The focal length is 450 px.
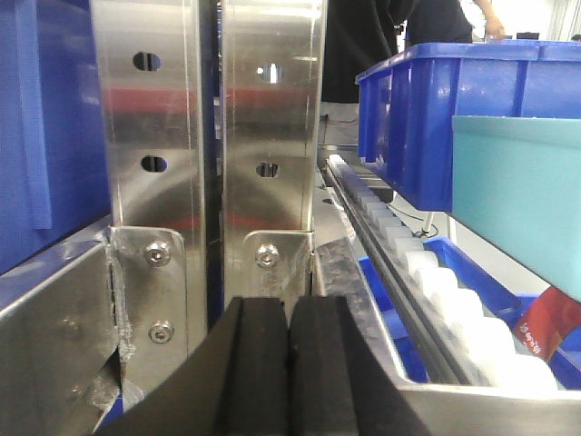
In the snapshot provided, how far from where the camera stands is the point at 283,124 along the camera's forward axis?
22.7 centimetres

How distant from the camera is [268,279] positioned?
25.7 centimetres

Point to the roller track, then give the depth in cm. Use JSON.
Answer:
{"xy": [436, 282], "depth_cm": 32.1}

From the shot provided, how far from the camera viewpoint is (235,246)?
0.255 metres

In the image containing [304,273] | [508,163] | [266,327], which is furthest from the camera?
[508,163]

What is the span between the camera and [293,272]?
25.5 cm

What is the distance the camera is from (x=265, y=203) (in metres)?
0.241

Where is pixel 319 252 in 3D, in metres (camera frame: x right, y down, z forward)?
(0.022, 0.030, 0.241)

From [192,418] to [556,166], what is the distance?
0.285 m

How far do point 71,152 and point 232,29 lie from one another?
0.484 feet

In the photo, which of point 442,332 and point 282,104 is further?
point 442,332

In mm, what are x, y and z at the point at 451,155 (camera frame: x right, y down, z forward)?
(177, -42, 460)

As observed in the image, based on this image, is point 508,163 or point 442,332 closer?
point 442,332

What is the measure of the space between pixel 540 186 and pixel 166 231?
9.56 inches

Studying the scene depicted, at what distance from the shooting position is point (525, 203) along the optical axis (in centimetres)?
31.9

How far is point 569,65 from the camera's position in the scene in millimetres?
429

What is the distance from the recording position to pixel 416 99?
47.4 cm

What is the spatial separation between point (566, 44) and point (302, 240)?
0.365 meters
